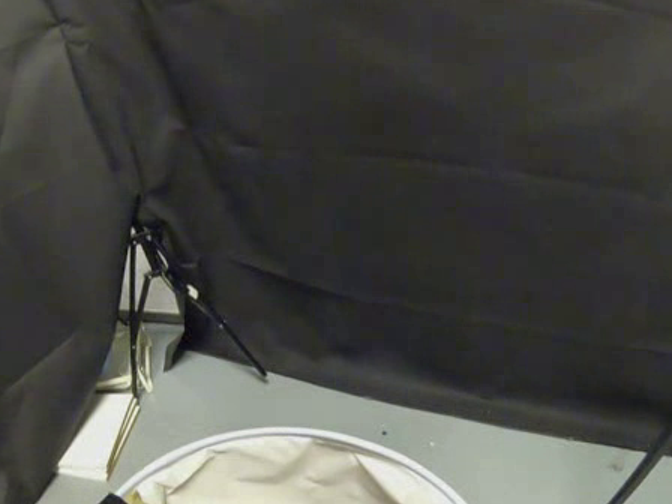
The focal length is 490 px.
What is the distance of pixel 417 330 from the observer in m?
0.91

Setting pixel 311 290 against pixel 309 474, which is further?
pixel 311 290

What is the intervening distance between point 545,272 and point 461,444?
425 millimetres

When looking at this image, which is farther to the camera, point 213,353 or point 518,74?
point 213,353

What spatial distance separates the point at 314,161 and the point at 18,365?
79.0cm

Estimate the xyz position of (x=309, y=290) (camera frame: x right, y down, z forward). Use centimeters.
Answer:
(-5.1, 8.5, 93.9)

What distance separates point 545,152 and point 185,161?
2.125 ft

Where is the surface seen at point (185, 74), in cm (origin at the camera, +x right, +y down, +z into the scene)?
(-26.9, -39.6, 82.8)

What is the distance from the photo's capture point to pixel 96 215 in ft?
2.98

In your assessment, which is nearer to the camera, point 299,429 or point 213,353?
point 299,429

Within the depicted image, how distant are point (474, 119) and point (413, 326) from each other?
1.481 ft

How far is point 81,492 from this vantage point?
2.807 feet

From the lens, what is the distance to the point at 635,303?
0.74 meters

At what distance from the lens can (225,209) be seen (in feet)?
3.03

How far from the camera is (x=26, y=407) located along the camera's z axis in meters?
0.88

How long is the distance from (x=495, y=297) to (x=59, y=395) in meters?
0.99

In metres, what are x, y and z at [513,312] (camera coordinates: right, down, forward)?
(0.324, 0.112, 0.826)

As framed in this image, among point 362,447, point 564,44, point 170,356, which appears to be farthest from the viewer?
point 170,356

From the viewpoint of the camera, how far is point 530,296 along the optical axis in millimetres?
804

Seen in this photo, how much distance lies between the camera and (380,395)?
0.97m

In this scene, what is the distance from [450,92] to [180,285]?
65.7cm

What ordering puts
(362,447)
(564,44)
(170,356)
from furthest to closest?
(170,356), (564,44), (362,447)

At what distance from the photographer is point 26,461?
872mm
